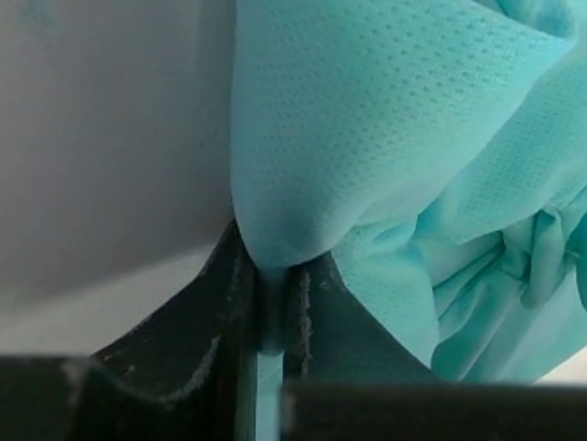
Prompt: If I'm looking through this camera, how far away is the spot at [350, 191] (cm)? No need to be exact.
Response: 12 centimetres

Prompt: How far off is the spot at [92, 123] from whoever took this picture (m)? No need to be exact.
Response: 0.12 metres

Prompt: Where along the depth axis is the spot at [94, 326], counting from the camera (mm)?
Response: 149 millimetres

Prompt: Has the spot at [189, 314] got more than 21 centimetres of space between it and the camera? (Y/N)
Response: N

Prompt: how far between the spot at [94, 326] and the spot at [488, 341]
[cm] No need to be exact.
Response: 13 centimetres

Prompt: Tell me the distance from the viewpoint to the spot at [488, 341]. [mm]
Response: 231 millimetres

